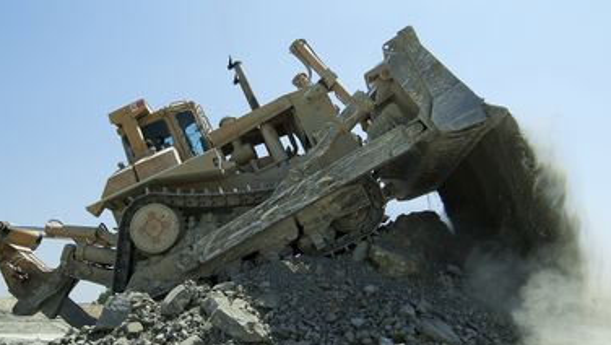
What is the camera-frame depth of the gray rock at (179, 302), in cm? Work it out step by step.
Edge pixels: (163, 315), (192, 286)
True span parallel to the image plane ≈ 35.0 cm
Apparent span = √((192 - 163)² + (315 - 286)²) = 41 px
Focal length ≈ 670 px
Distance from the camera = focal length · true span / apparent span = 670 · 35.0 / 41 = 572.0 cm
